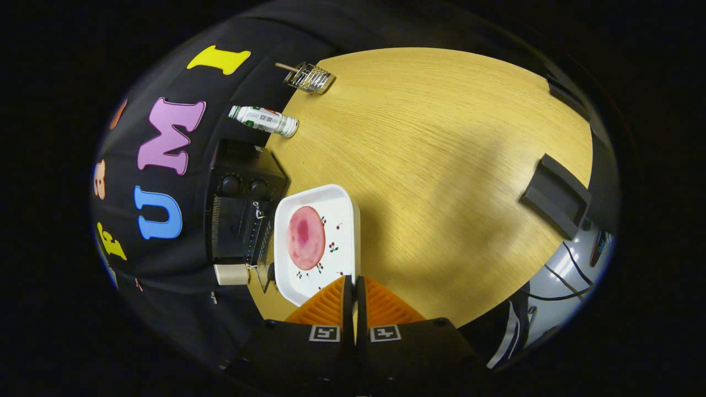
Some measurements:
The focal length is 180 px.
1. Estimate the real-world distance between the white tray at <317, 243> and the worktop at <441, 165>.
Estimated: 181 mm.
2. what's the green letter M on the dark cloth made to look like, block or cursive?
Block, but the M is pink/purple
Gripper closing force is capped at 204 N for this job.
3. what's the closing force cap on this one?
The closing force is capped at 204 N.
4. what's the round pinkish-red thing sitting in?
It's in the white tray on the table.
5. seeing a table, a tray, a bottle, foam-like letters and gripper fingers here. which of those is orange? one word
Fingers
